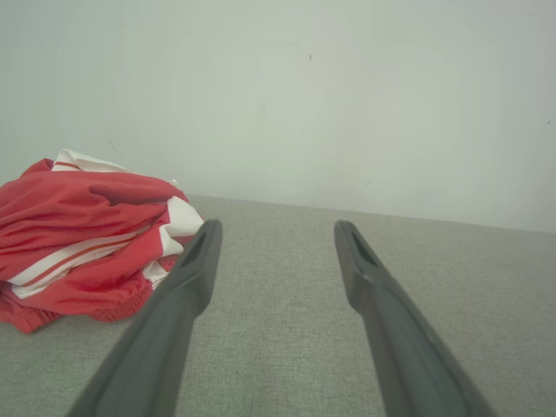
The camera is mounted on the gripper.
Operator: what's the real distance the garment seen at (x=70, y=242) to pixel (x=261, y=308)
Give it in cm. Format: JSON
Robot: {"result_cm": 17.9}
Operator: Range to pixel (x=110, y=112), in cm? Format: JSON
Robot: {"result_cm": 57.4}
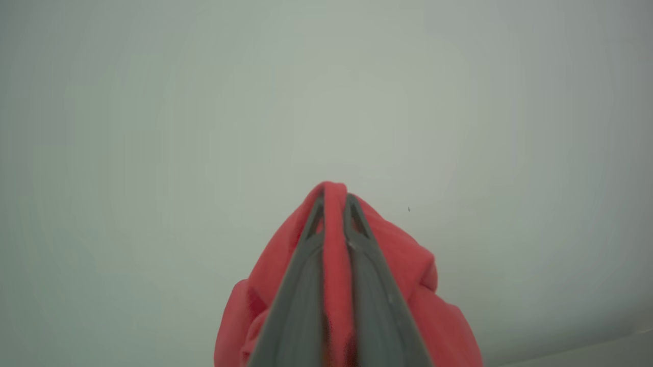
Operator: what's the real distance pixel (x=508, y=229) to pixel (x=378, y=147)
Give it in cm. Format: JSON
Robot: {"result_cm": 30.6}
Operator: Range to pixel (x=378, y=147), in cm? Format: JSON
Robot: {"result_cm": 43.2}
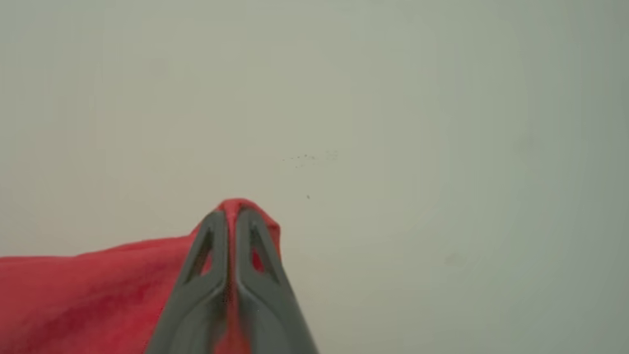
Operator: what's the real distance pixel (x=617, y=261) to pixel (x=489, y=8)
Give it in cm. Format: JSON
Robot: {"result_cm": 17.4}
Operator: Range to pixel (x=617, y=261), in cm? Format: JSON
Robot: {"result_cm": 26.7}
